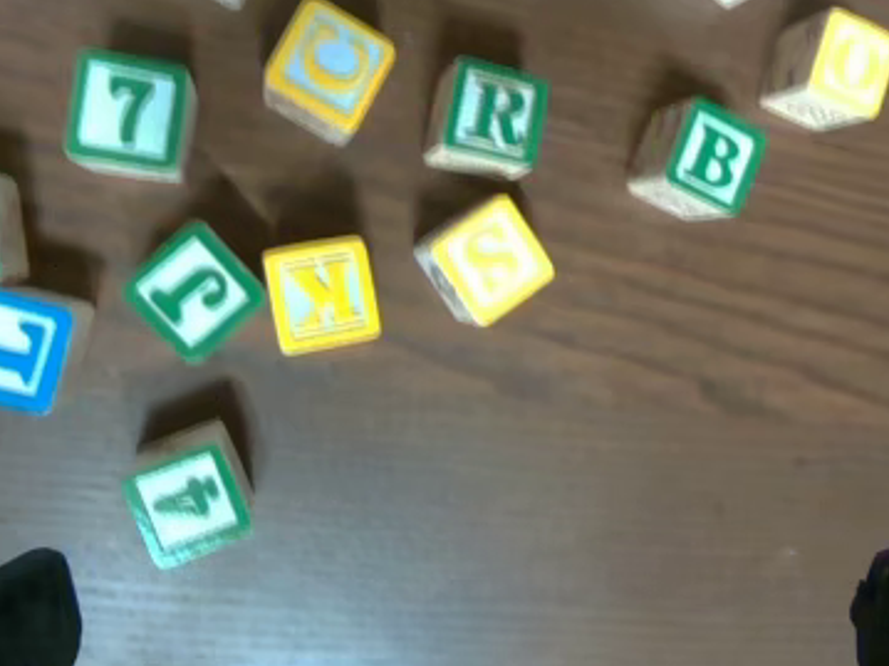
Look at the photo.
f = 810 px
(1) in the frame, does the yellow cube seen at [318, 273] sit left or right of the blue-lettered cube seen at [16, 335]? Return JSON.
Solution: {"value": "right"}
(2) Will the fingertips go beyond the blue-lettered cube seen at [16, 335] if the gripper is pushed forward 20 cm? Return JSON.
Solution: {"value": true}
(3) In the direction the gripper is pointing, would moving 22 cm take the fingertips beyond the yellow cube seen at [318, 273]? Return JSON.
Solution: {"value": true}
